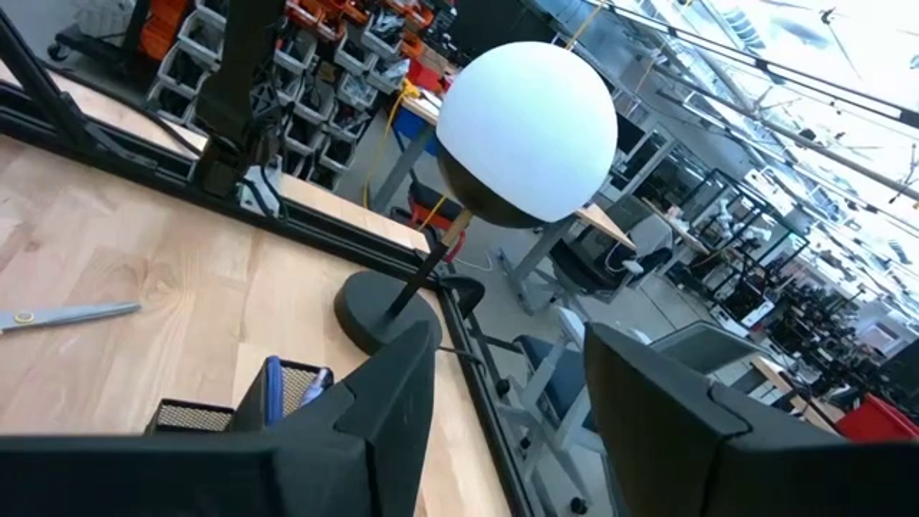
If the gripper's fingertips are the origin and the axes are the camera's (x right, y up, z backward), what are the yellow-handled scissors's coordinates in centimetres?
=> (-34.7, -2.7, -23.8)
Find x, y, z, in centimetres, such that the white lamp globe is at the fingertip point plus (x, y, z) along the camera axes x right, y up, z backward.
=> (5.4, 14.2, -33.9)
